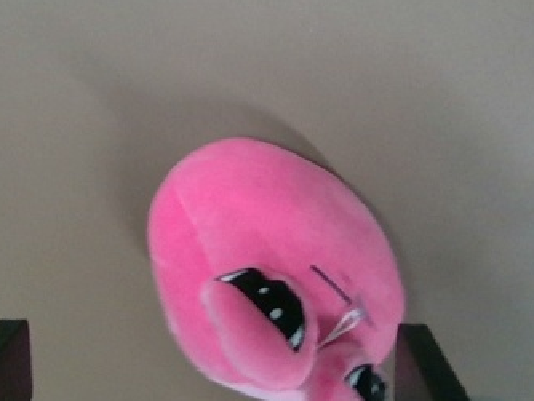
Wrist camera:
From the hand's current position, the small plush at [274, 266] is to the right.
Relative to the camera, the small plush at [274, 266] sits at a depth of 33.3 cm.
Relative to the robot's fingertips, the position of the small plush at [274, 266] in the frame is higher.
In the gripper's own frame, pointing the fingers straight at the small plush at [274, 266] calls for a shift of 2.2 cm right and 2.7 cm down.
